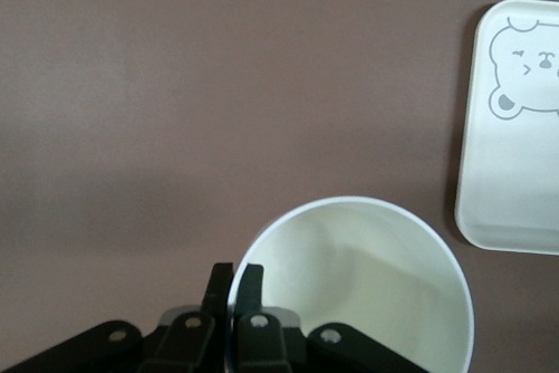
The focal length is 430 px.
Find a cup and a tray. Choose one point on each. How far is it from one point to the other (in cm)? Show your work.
Cup: at (350, 259), depth: about 20.3 cm
Tray: at (539, 159), depth: about 38.7 cm
Difference across the image: about 21.1 cm
Depth difference = 38.7 - 20.3 = 18.4 cm
Straight-line distance = sqrt(difference across the image^2 + depth difference^2) = sqrt(21.1^2 + 18.4^2) = 28.0 cm
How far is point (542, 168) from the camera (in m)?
0.387
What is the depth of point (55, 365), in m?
0.099
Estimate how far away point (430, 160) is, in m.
0.390
